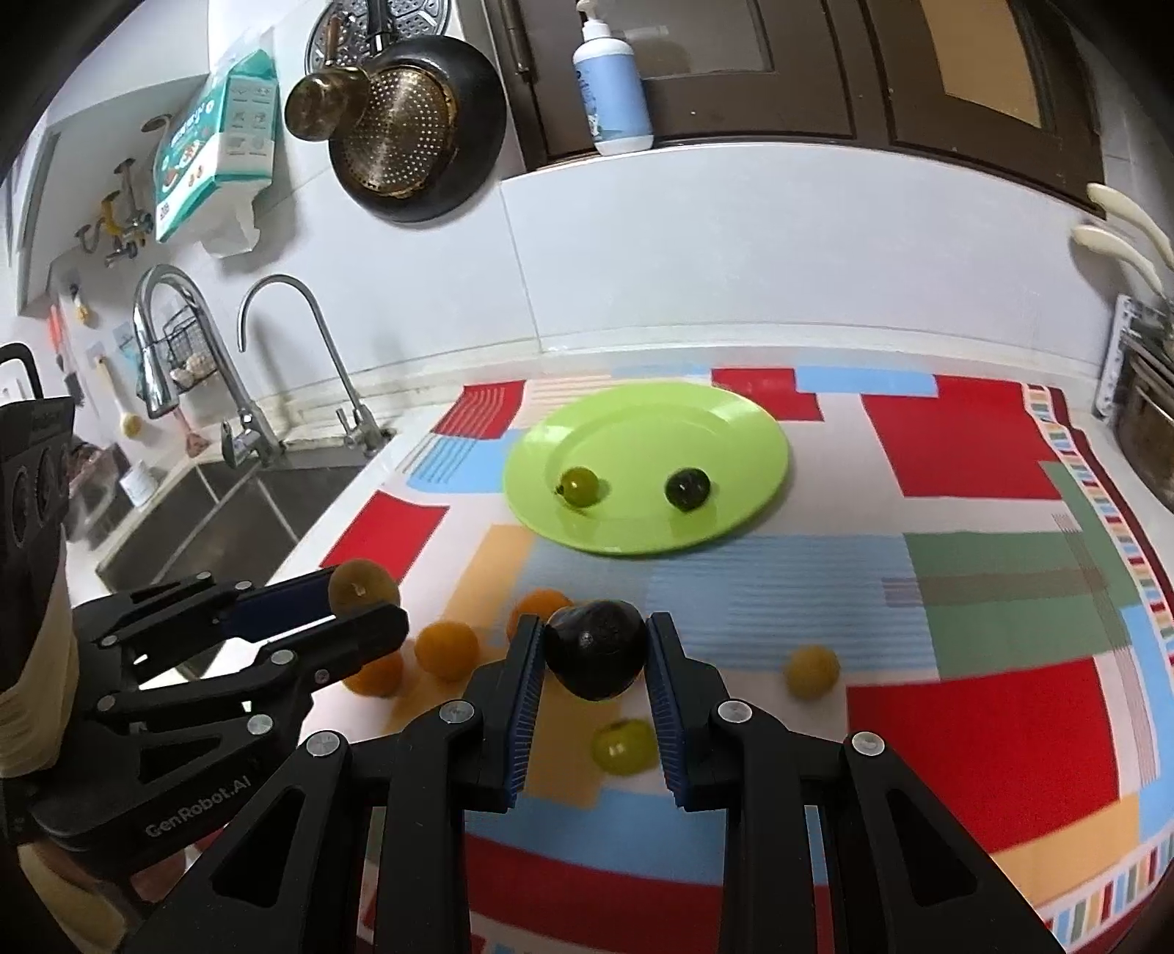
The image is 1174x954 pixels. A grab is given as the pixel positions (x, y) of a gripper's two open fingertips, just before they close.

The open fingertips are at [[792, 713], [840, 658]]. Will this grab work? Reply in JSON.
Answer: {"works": true}

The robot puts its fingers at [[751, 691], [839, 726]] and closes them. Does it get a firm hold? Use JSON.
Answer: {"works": false, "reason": "slips"}

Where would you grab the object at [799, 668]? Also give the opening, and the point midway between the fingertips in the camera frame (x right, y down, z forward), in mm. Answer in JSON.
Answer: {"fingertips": [[767, 663], [853, 695]], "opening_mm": 48, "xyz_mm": [104, 84, 188]}

